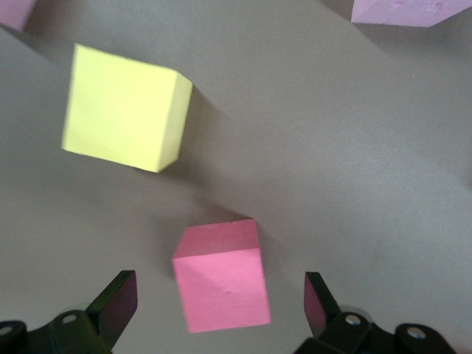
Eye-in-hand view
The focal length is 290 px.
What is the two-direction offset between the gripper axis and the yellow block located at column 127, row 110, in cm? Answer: To line the gripper up with the yellow block located at column 127, row 110 in its own frame, it should move 6 cm left and 10 cm up.
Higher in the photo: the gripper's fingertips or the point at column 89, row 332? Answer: In the photo, the gripper's fingertips appear higher than the point at column 89, row 332.
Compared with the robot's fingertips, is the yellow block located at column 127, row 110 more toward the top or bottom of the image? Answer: The yellow block located at column 127, row 110 is nearer the top of the image than the robot's fingertips.
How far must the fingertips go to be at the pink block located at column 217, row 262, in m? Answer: 0.03 m.
